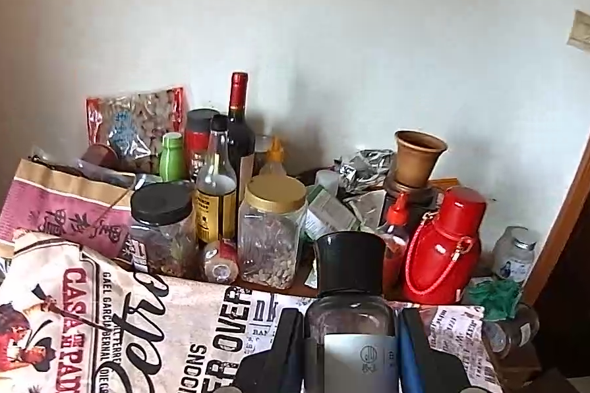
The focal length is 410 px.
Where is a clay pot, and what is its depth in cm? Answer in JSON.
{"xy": [418, 150], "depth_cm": 60.7}
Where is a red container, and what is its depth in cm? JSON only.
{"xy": [444, 248], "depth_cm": 56.8}
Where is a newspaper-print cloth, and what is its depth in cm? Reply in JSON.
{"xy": [78, 337], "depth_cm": 44.7}
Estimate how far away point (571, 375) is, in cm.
151.9
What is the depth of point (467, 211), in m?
0.547
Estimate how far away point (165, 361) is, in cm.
46.1
